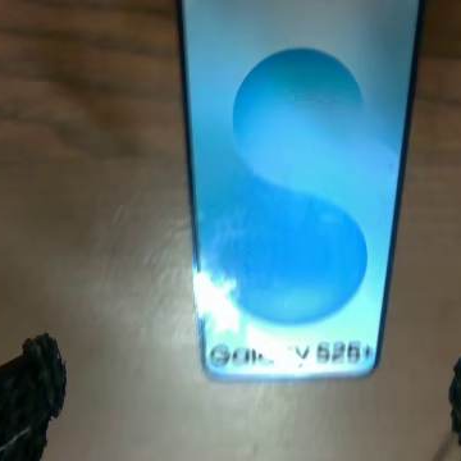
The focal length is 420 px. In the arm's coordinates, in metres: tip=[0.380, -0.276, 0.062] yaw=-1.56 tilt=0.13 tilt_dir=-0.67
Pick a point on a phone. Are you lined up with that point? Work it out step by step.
Phone: at (300, 64)
Going straight down, the gripper lands at: (239, 264)
Error right in the image ≈ 0.019 m
Error up in the image ≈ 0.069 m
Image right, in the arm's axes = (cos(yaw), sin(yaw)) = (cos(-1.56), sin(-1.56)) = (0.011, -1.000)
Image up, in the arm's axes = (-sin(yaw), cos(yaw)) = (1.000, 0.011)
Move = error right × image right + error up × image up = 0.019 × (0.011, -1.000) + 0.069 × (1.000, 0.011) = (0.069, -0.018) m
New position = tip + move = (0.380, -0.276) + (0.069, -0.018) = (0.449, -0.294) m
Length of the move = √(0.069² + (-0.018)²) = 0.071 m
Lined up (within 0.02 m)? 0.071 ≥ 0.02, so no
